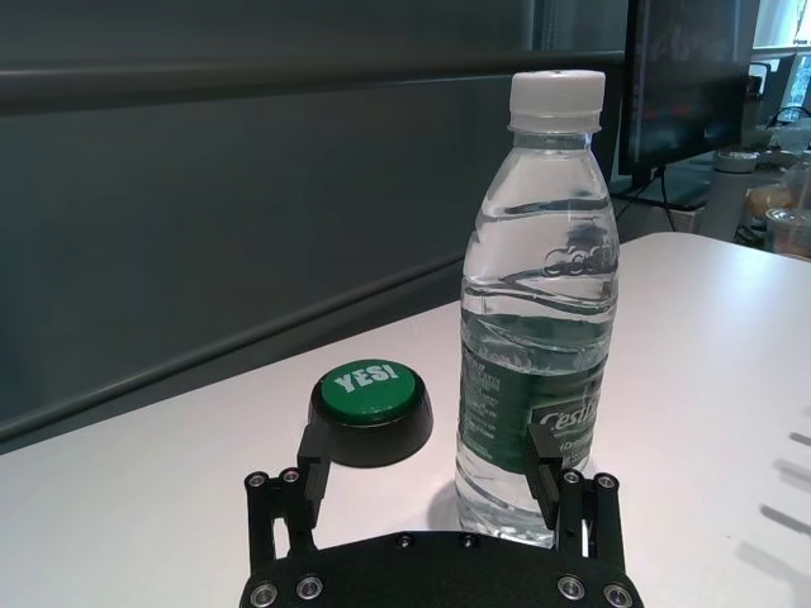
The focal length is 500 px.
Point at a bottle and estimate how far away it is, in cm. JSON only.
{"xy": [539, 318], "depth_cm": 17.9}
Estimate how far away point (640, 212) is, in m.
1.073
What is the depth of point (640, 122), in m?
0.903
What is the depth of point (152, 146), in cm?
60.8
